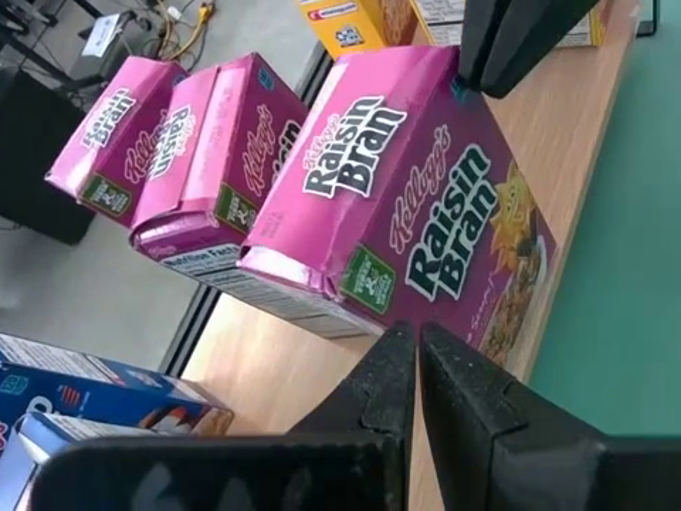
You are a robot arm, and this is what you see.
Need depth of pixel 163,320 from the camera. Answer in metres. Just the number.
1.76

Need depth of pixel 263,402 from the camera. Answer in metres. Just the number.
0.25

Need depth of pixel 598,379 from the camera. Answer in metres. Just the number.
0.21

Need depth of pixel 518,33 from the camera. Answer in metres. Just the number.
0.10

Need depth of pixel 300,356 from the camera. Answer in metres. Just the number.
0.25

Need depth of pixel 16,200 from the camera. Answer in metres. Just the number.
2.10

